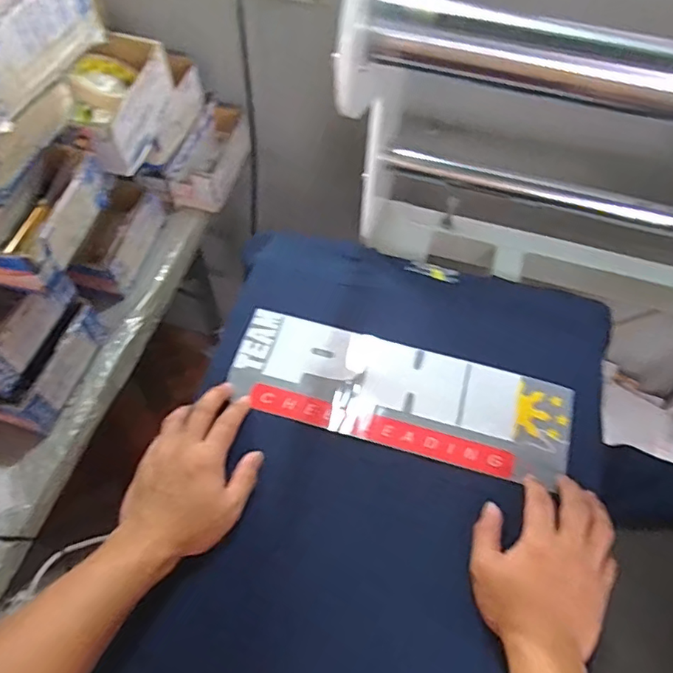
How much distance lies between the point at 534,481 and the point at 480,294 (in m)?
0.240

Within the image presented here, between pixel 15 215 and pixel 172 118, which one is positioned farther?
pixel 172 118

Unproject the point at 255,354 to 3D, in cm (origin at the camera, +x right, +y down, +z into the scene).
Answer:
(-8.7, 2.0, 59.3)

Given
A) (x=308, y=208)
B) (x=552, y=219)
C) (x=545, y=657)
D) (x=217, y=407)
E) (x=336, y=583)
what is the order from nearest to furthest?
(x=545, y=657)
(x=336, y=583)
(x=217, y=407)
(x=552, y=219)
(x=308, y=208)

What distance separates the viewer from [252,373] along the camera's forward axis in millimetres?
580

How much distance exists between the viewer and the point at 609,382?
1.202m

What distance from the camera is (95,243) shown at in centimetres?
81.4

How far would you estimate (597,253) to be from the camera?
85.3 centimetres

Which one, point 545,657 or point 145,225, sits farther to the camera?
point 145,225

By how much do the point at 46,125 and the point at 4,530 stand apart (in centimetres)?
44.9

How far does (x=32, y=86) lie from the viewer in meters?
0.492

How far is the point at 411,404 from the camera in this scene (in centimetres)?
56.0

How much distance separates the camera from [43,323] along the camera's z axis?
0.631m

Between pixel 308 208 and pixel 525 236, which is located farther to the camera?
pixel 308 208

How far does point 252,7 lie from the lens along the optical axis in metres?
0.741

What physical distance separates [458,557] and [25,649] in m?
0.329

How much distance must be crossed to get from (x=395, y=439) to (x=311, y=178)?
0.570 metres

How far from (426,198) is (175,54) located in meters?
0.482

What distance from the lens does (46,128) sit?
0.583 metres

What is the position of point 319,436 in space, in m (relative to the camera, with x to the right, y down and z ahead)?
(-0.016, 0.098, 0.540)

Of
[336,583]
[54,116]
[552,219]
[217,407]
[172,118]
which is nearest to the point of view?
[336,583]

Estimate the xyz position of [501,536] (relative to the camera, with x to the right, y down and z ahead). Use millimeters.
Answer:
(143, 174, 476)

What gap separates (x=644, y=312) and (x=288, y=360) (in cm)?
79.9
